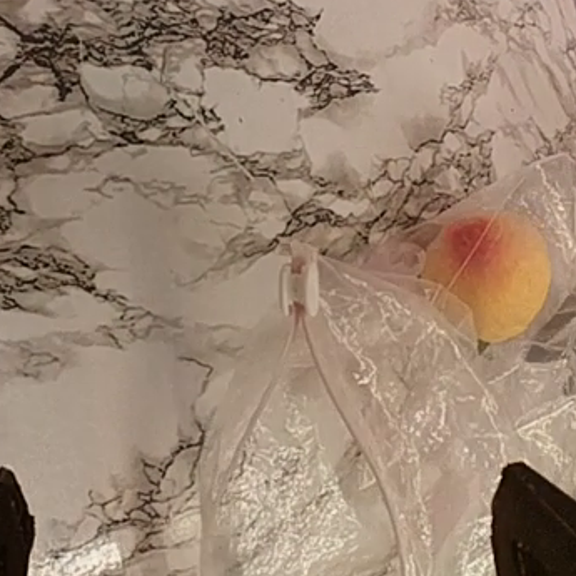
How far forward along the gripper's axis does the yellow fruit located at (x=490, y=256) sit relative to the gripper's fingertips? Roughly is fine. roughly 17 cm
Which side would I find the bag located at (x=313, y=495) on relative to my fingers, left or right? right
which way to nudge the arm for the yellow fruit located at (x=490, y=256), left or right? right
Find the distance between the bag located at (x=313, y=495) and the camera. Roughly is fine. roughly 25 cm
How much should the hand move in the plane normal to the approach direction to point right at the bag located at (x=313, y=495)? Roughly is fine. 3 cm to the right, then 14 cm down
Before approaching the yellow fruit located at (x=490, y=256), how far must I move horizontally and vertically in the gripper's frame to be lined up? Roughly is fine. 12 cm to the right, then 4 cm down
